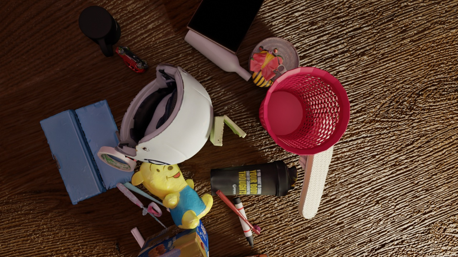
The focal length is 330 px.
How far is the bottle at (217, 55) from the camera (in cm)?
85.9
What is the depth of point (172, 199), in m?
0.773
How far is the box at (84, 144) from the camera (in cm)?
84.2
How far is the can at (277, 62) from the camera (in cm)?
87.5
